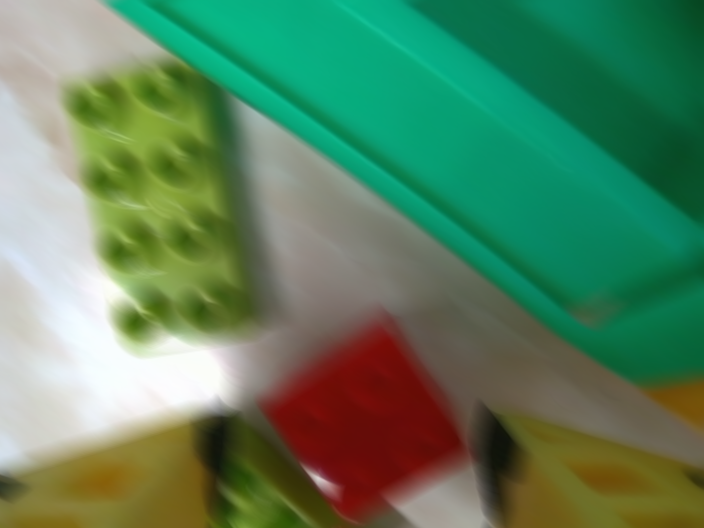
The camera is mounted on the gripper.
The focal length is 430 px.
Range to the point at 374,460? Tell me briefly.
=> About 8.7 centimeters.
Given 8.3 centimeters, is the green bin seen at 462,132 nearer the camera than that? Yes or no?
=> yes
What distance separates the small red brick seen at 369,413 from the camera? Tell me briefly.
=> It's about 8.6 centimeters away.
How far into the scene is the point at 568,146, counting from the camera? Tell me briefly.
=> Roughly 5.4 centimeters.
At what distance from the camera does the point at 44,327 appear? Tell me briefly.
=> The camera is 11.5 centimeters from the point at 44,327.
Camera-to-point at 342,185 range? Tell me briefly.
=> Estimated at 10.3 centimeters.
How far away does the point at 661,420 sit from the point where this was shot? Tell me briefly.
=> About 10.1 centimeters from the camera.
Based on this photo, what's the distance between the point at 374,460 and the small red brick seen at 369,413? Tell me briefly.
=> Estimated: 1.0 centimeters.
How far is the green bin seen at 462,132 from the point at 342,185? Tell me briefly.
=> The distance is about 4.7 centimeters.
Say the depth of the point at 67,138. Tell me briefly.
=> 10.9 centimeters or so.
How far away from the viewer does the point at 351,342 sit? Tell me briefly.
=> Somewhere near 9.1 centimeters.
